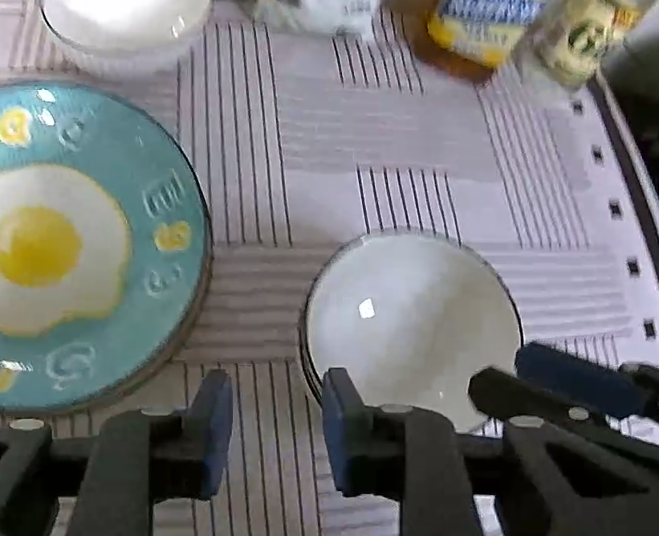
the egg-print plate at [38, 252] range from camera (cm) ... 32.2
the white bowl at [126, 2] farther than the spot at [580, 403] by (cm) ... 19.3
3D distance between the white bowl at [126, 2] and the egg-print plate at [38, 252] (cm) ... 21.5
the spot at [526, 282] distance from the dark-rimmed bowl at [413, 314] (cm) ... 14.3
